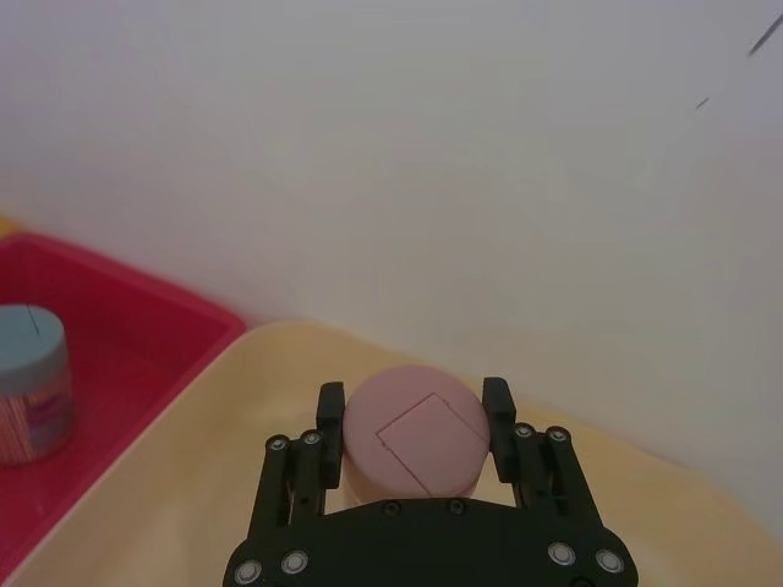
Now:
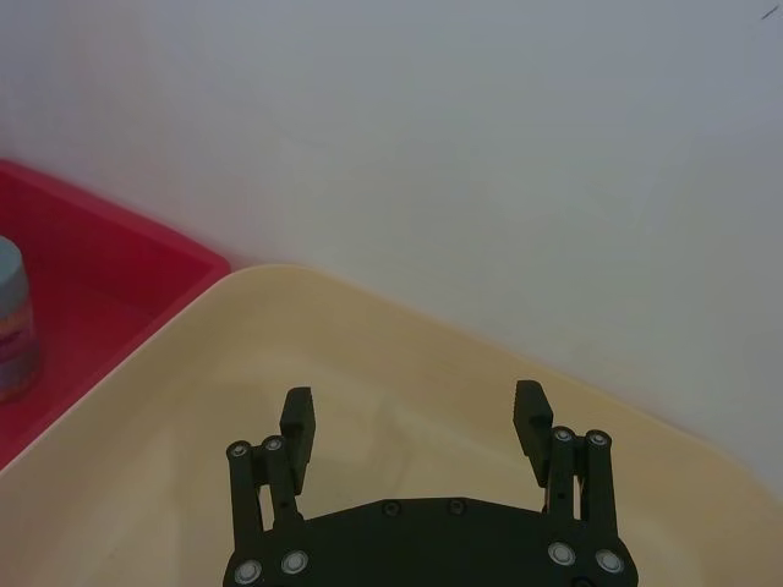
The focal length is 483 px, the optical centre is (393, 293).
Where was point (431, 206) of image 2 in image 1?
[426, 263]
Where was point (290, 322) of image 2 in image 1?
[302, 372]
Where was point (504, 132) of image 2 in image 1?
[488, 199]
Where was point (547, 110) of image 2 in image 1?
[524, 180]
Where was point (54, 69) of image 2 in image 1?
[87, 154]
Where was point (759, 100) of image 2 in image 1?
[704, 169]
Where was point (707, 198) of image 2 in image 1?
[671, 251]
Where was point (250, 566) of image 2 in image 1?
on the gripper
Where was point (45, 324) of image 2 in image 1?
[79, 384]
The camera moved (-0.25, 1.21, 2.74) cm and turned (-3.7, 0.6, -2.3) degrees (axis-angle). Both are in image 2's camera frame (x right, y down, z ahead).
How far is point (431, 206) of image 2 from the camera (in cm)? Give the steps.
Match in image 1: (426, 263)
Lens distortion: small
With the camera's turn undone = (426, 263) rotated by (3.7, -0.6, 2.3) degrees = (423, 233)
Disparity in y = 233 - 206 = 27 px
Pixels from centre = 233 - 293 = -60 px
Depth = (focal length · move down - pixels from centre · move ahead) / disparity = (483 · 1.21 - (-60) · 2.74) / 27 = (584.43 - (-164.4)) / 27 = 748.83 / 27 = 27.7 cm
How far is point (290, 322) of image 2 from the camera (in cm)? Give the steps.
Match in image 1: (302, 372)
Lens distortion: small
With the camera's turn undone = (302, 372) rotated by (3.7, -0.6, 2.3) degrees = (295, 337)
Disparity in y = 337 - 322 = 15 px
Pixels from centre = 337 - 293 = 44 px
Depth = (focal length · move down - pixels from centre · move ahead) / disparity = (483 · 1.21 - 44 · 2.74) / 15 = (584.43 - 120.56) / 15 = 463.87 / 15 = 30.9 cm
